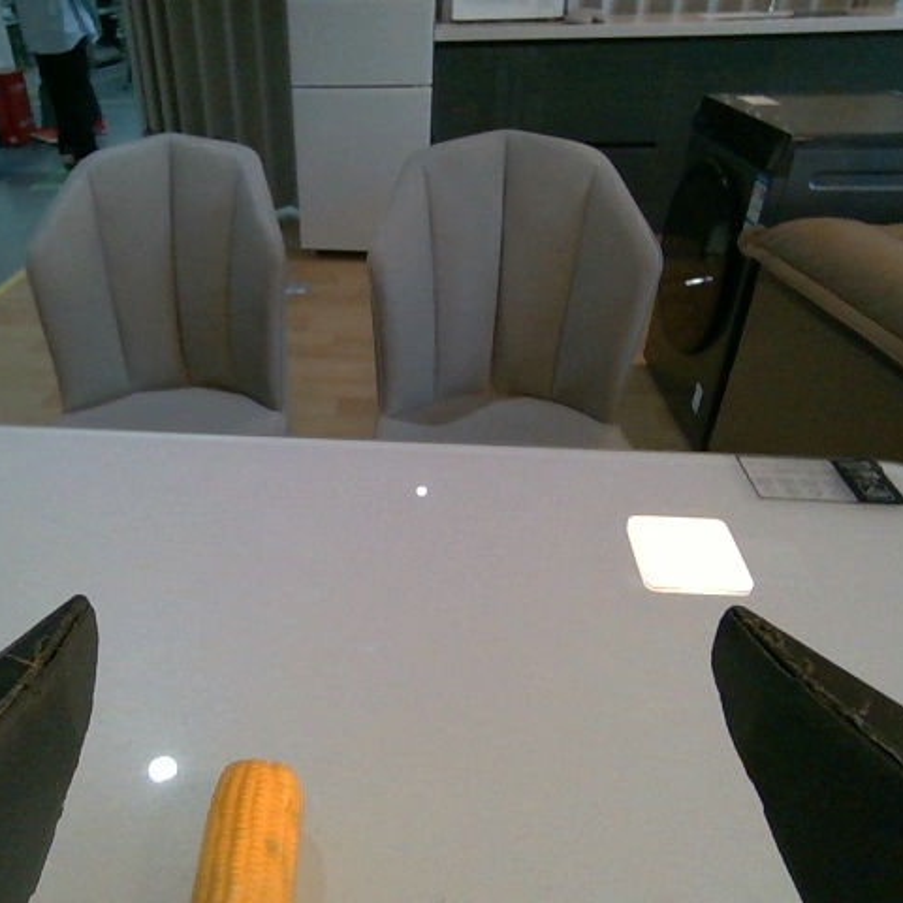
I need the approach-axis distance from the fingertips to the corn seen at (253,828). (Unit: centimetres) 15.9
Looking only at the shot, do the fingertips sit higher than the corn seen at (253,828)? yes
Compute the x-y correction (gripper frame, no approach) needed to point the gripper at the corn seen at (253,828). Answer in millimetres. 54 left / 283 down
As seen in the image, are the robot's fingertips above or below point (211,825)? above
